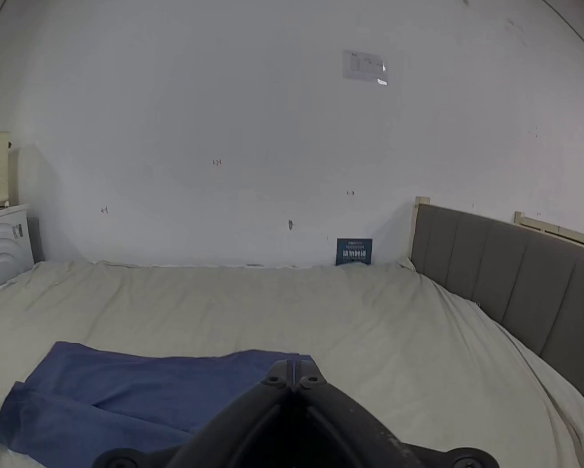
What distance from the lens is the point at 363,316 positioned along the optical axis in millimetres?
646

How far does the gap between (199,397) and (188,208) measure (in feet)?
2.971

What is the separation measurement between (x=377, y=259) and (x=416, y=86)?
917 mm

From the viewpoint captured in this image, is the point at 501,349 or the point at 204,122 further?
the point at 204,122

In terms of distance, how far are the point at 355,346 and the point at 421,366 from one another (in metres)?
0.157

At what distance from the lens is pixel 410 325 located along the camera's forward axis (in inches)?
22.88

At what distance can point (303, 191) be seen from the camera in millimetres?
1125

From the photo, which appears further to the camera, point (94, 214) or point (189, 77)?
point (94, 214)

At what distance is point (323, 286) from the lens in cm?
87.4

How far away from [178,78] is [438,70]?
131.8 centimetres

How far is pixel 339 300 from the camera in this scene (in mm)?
753

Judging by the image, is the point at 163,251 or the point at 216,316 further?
the point at 163,251

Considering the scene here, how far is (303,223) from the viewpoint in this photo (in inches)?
45.38

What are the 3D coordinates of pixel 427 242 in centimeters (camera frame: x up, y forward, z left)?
(-2.8, 94.9, -56.4)

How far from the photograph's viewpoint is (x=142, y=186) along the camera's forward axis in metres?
1.074

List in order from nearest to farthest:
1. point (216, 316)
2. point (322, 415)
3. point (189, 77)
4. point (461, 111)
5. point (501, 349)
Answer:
1. point (322, 415)
2. point (501, 349)
3. point (216, 316)
4. point (189, 77)
5. point (461, 111)

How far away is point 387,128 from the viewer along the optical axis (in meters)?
1.081

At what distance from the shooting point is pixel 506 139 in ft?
3.582

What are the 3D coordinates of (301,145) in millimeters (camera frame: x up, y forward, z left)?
(396, 1084, -43)

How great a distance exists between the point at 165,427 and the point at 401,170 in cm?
127.4

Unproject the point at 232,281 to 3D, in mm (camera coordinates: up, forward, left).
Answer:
(-173, 904, 224)

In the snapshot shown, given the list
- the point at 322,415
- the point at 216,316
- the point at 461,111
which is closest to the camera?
the point at 322,415

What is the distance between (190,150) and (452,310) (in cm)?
120.0
